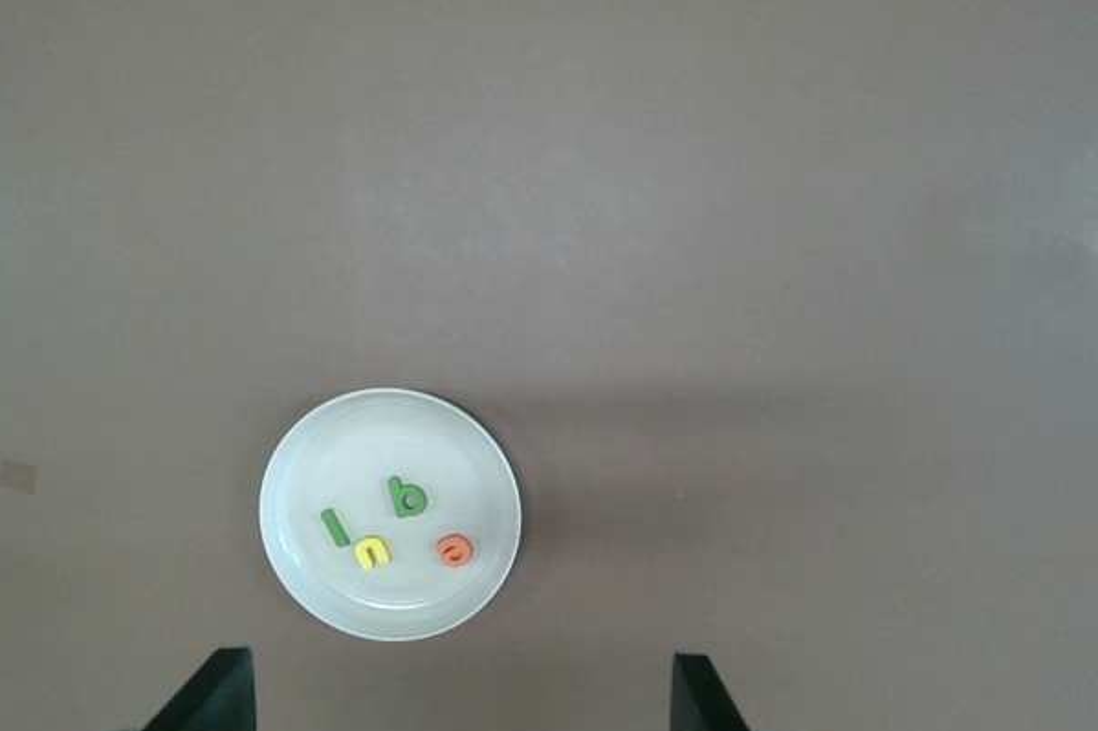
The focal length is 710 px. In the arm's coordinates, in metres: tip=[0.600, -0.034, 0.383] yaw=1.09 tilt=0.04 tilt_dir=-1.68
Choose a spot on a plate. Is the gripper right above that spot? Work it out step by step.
Plate: at (391, 493)
Going straight down, the gripper lands at: (515, 421)
Offset right in the image ≈ -0.097 m
Offset up in the image ≈ -0.054 m
Image right, in the arm's axes = (cos(yaw), sin(yaw)) = (cos(1.09), sin(1.09)) = (0.462, 0.887)
Image up, in the arm's axes = (-sin(yaw), cos(yaw)) = (-0.887, 0.462)
Move = offset right × image right + offset up × image up = -0.097 × (0.462, 0.887) + (-0.054) × (-0.887, 0.462) = (0.003, -0.111) m
Goal = tip + move = (0.600, -0.034) + (0.003, -0.111) = (0.603, -0.145) m
Length of the move = √(0.003² + (-0.111)²) = 0.111 m
Lined up (within 0.02 m)? 0.111 ≥ 0.02, so no
